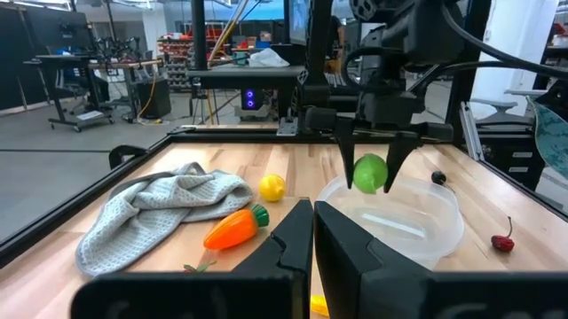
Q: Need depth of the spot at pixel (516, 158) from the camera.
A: 0.681 m.
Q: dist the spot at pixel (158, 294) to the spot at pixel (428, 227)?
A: 0.411 m.
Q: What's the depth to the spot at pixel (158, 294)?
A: 0.035 m.
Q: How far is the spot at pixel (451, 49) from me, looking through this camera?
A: 0.287 m.
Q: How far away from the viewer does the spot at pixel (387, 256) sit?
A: 0.064 m.
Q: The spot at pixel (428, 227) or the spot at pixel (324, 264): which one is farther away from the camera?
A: The spot at pixel (428, 227).
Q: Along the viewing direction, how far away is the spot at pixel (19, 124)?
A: 3.622 m.
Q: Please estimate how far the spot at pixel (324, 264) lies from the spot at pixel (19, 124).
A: 4.933 m.
